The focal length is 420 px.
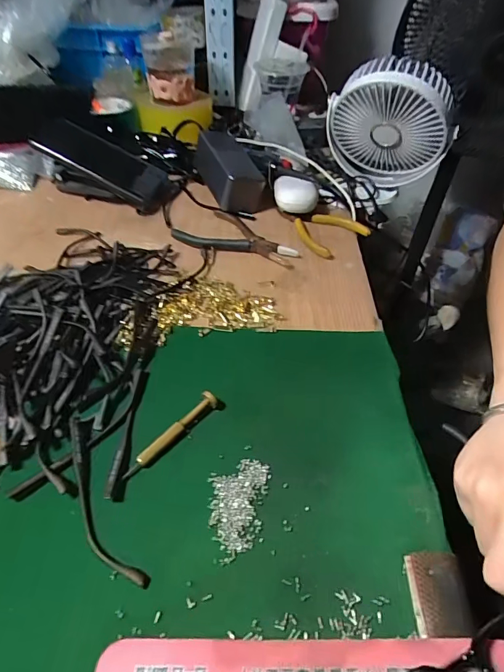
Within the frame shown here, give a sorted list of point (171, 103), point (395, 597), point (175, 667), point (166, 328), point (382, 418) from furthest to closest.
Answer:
point (171, 103) > point (166, 328) > point (382, 418) > point (395, 597) > point (175, 667)

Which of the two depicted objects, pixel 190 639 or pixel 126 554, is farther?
pixel 126 554

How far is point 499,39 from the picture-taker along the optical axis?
28.82 inches

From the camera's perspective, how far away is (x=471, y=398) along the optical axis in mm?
1248

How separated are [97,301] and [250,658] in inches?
12.28

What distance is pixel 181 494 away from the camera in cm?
29.3

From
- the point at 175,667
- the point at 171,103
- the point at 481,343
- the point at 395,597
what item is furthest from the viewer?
the point at 481,343

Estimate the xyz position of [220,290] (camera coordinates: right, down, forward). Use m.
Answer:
(-0.034, -0.048, 0.443)

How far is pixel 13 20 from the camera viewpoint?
673mm

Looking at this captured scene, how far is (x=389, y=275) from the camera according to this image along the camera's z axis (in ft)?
5.034

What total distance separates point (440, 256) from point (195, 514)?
1320mm

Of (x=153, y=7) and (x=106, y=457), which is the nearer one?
(x=106, y=457)

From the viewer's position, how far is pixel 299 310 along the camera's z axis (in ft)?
1.407

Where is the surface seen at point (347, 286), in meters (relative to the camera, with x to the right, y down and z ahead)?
(0.105, -0.054, 0.458)

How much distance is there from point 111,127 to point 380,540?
674mm

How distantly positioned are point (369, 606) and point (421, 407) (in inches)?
43.67

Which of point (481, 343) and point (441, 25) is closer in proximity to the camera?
point (441, 25)

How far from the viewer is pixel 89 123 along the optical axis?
61.7cm

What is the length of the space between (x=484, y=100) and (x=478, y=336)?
713 millimetres

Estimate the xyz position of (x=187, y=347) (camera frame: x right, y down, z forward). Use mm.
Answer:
(-60, 11, 391)

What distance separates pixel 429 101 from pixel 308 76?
12.62 inches

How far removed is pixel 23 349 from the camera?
0.378m

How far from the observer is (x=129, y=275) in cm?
43.8
